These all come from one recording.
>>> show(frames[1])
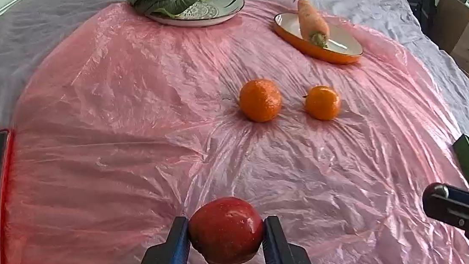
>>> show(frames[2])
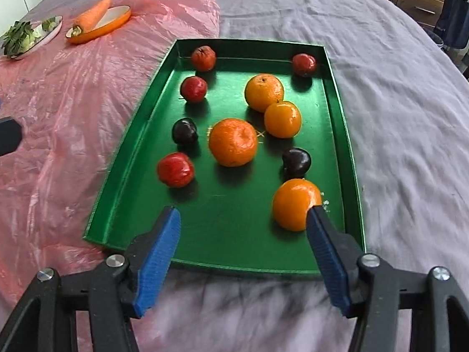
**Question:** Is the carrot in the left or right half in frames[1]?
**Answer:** Right

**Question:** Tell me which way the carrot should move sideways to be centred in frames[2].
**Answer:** Right

